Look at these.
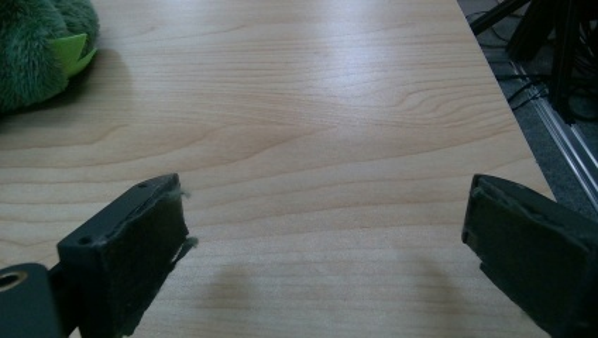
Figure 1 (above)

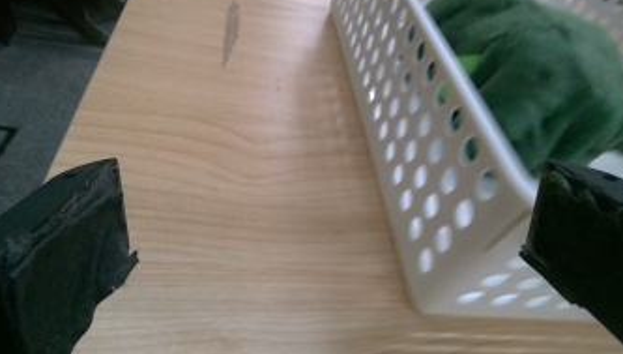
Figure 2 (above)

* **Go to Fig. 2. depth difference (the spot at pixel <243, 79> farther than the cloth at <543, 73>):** 3.8 cm
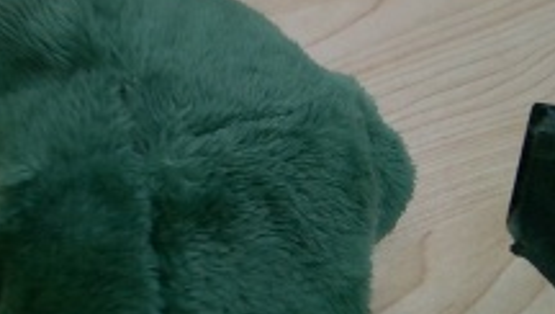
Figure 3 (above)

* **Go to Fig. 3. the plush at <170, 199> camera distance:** 10.2 cm
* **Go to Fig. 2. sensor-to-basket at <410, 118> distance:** 18.3 cm
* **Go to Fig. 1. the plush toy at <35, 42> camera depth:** 14.3 cm
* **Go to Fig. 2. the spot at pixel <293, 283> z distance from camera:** 16.7 cm
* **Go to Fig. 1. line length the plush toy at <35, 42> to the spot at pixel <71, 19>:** 2.5 cm
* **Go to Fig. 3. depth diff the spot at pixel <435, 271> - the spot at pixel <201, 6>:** 7.3 cm
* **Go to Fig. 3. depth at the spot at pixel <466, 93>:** 24.2 cm
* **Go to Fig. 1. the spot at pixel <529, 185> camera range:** 12.6 cm
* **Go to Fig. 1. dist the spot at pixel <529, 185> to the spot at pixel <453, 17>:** 13.7 cm
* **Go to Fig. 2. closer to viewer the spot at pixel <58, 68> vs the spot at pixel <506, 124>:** the spot at pixel <506, 124>
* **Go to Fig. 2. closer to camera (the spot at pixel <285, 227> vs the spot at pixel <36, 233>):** the spot at pixel <36, 233>
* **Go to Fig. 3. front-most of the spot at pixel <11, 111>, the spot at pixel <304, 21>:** the spot at pixel <11, 111>
